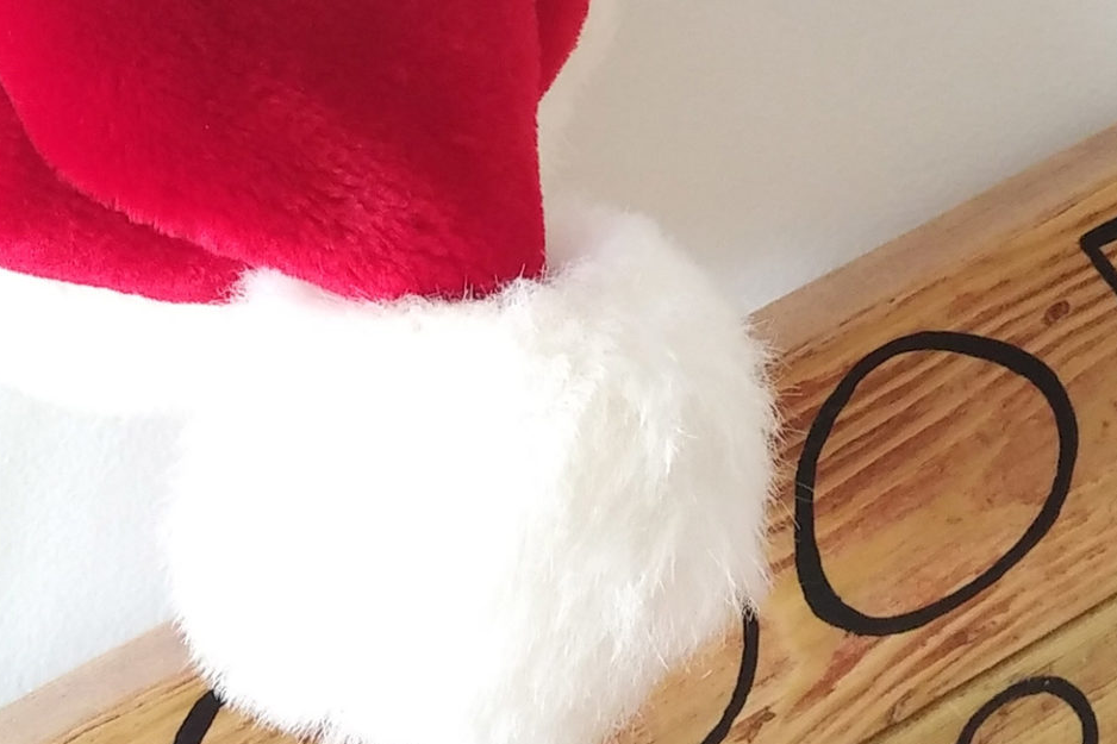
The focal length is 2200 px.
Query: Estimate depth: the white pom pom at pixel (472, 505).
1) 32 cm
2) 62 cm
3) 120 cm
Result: 1
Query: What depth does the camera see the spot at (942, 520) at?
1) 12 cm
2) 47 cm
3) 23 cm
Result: 2
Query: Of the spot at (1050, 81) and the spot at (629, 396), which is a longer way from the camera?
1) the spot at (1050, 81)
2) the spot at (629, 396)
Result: 1
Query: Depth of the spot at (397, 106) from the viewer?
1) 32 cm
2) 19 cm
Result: 1
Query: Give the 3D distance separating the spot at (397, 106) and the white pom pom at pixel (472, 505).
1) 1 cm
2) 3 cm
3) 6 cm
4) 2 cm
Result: 3
